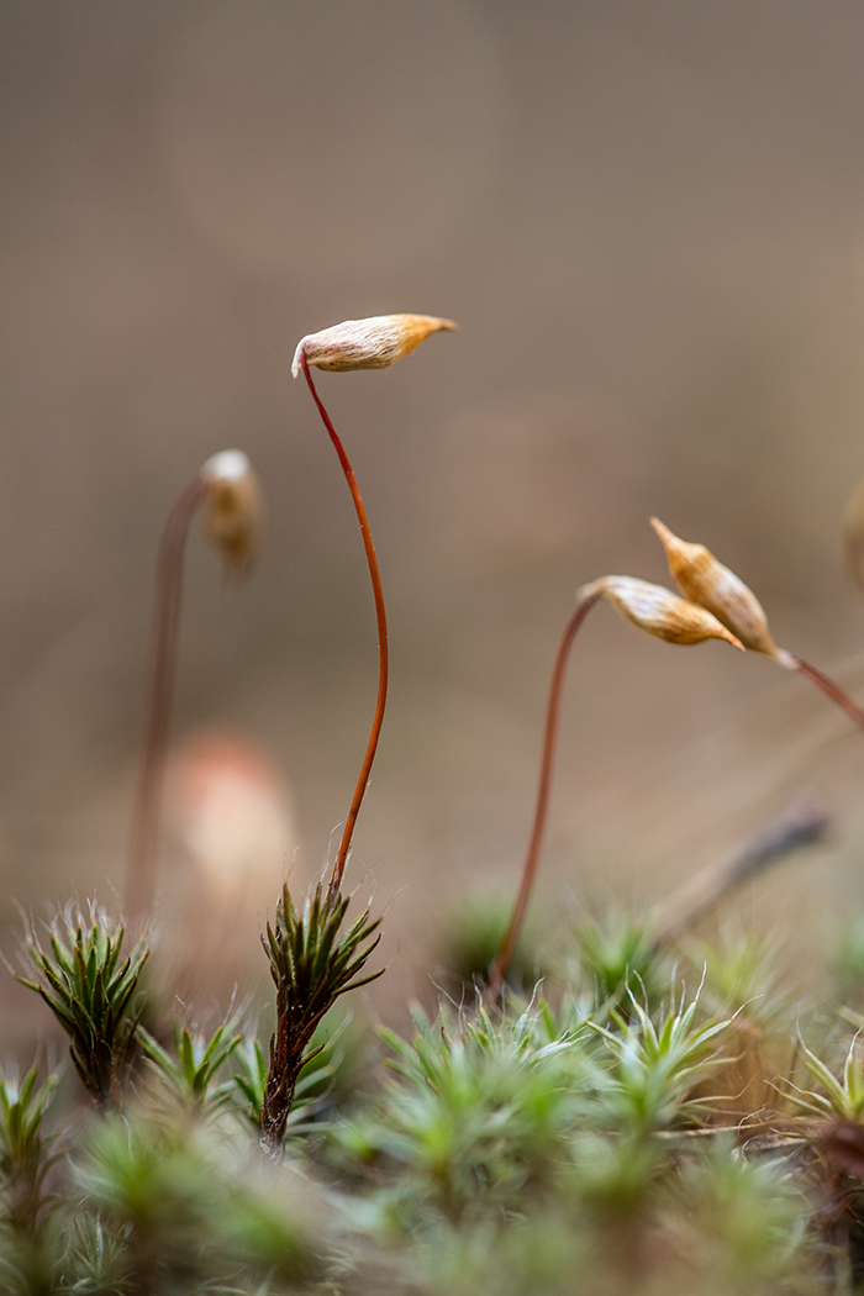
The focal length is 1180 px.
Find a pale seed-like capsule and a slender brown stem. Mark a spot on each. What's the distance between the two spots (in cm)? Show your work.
Pale seed-like capsule: at (367, 342), depth ≈ 5.0 cm
Slender brown stem: at (383, 639), depth ≈ 5.1 cm
Gap in the image plane ≈ 1.3 cm
Depth gap = 5.1 - 5.0 = 0.1 cm
Distance = sqrt(gap in the image plane^2 + depth gap^2) = sqrt(1.3^2 + 0.1^2) = 1.3 cm
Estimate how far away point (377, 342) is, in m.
0.051
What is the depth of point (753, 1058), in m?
0.049
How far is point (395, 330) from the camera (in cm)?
5.2
